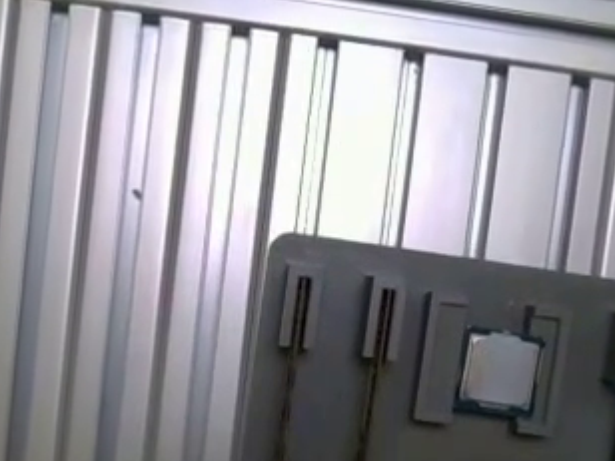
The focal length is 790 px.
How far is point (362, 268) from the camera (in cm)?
35.2
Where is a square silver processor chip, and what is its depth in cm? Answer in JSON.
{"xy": [502, 360], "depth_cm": 34.8}
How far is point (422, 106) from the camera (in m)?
0.358
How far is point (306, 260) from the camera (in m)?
0.348
